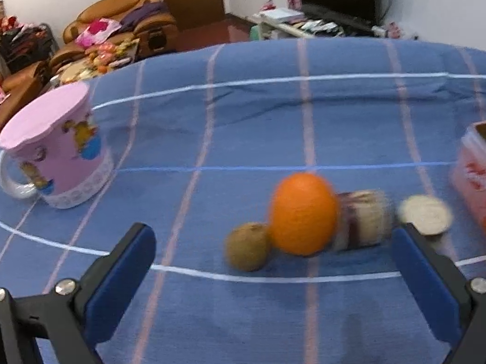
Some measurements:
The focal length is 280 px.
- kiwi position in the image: (x=248, y=245)
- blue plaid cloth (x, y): (x=234, y=115)
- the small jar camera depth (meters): 0.14
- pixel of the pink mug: (x=57, y=148)
